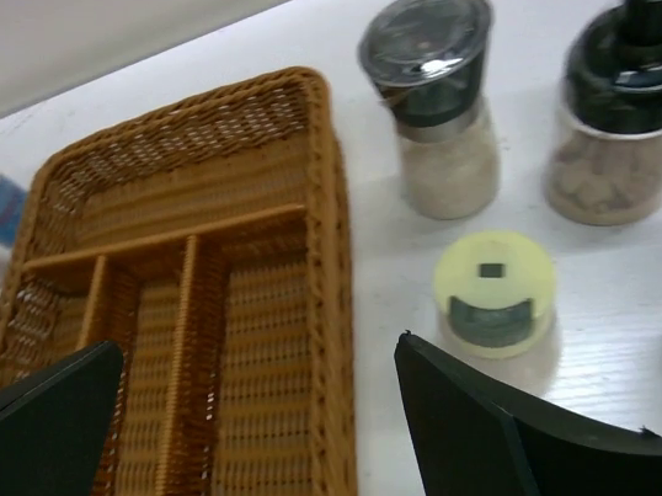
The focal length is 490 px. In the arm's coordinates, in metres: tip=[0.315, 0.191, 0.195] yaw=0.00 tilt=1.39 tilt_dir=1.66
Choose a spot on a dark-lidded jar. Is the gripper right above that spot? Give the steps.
Dark-lidded jar: pixel (422, 53)
Going straight down, the gripper lands at: (393, 443)
Gap right in the image: about 0.066 m
Gap up in the image: about 0.148 m
Image right, in the arm's axes = (cos(yaw), sin(yaw)) = (cos(0.00), sin(0.00)) = (1.000, 0.000)
Image up, in the arm's axes = (-sin(yaw), cos(yaw)) = (0.000, 1.000)
Move = gap right * image right + gap up * image up = 0.066 * (1.000, 0.000) + 0.148 * (0.000, 1.000) = (0.066, 0.148) m
Goal = tip + move = (0.315, 0.191) + (0.066, 0.148) = (0.381, 0.339) m
Length of the move = sqrt(0.066^2 + 0.148^2) = 0.162 m
Lined up (within 0.02 m)? 0.162 >= 0.02, so no
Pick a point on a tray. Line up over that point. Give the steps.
Tray: pixel (185, 233)
Going straight down, the gripper lands at: (393, 443)
Gap right in the image: about -0.112 m
Gap up in the image: about 0.141 m
Image right, in the arm's axes = (cos(yaw), sin(yaw)) = (cos(0.00), sin(0.00)) = (1.000, 0.000)
Image up, in the arm's axes = (-sin(yaw), cos(yaw)) = (0.000, 1.000)
Move = gap right * image right + gap up * image up = -0.112 * (1.000, 0.000) + 0.141 * (0.000, 1.000) = (-0.112, 0.141) m
Goal = tip + move = (0.315, 0.191) + (-0.112, 0.141) = (0.203, 0.332) m
Length of the move = sqrt((-0.112)^2 + 0.141^2) = 0.180 m
Lined up before moving (within 0.02 m)? 0.180 >= 0.02, so no
